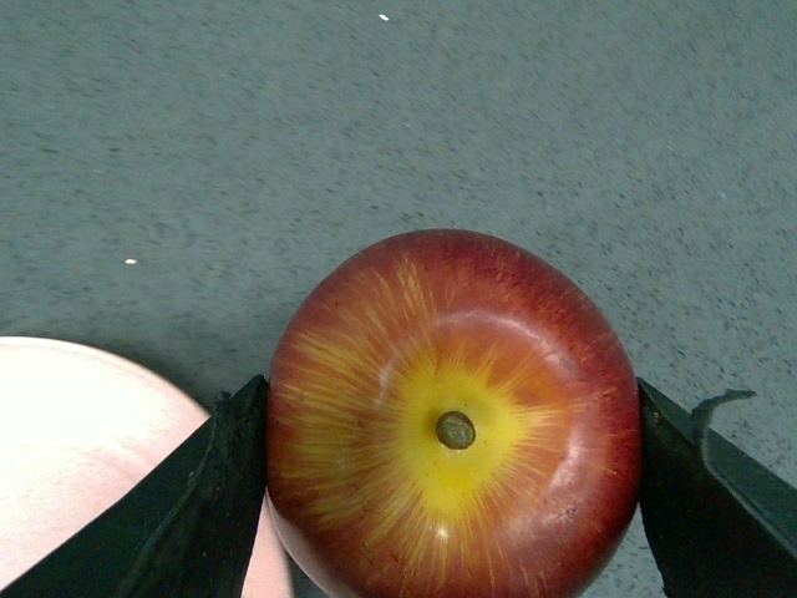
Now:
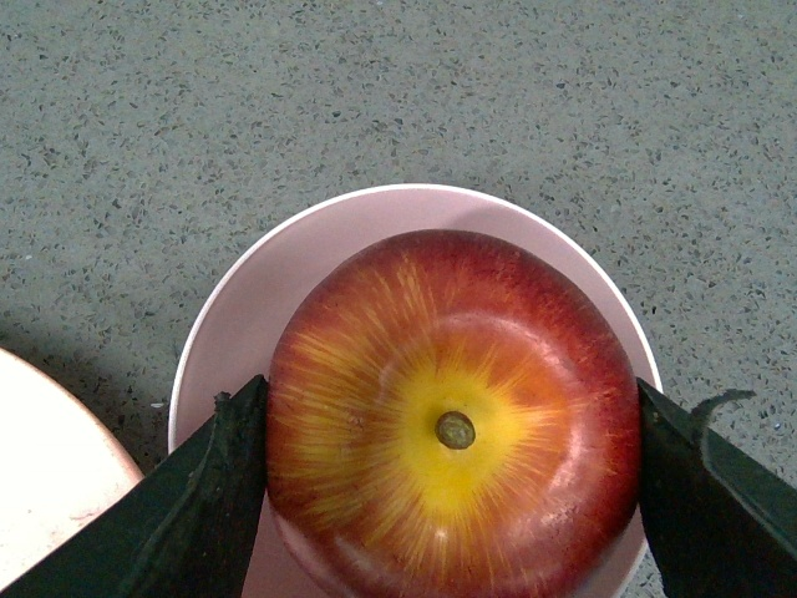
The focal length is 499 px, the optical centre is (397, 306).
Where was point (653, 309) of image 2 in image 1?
hidden
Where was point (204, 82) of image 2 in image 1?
[277, 177]
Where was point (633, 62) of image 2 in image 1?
[596, 177]
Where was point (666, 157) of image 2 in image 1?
[618, 250]
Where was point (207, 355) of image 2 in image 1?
hidden
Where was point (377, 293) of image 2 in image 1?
moved
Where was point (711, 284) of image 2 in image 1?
[648, 347]
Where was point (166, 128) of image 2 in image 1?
[248, 211]
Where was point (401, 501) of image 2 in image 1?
moved
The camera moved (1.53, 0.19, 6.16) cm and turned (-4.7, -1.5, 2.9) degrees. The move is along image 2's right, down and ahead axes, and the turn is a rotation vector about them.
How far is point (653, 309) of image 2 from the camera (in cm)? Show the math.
Match in image 1: hidden, so can't triangulate
Estimated depth ≈ 17.9 cm
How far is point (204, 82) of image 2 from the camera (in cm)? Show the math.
Match in image 1: (277, 177)
Lens distortion: small
Corrected for the turn = (277, 177) rotated by (4.7, 1.5, -2.9) degrees = (280, 139)
Disparity in x = 280 - 204 = 76 px
Pixels from centre = 280 - 397 = -117 px
Depth = (focal length * move right - pixels from centre * move ahead) / disparity = (499 * 1.53 - (-117) * 6.16) / 76 = (763.47 - (-720.72)) / 76 = 1484.19 / 76 = 19.5 cm
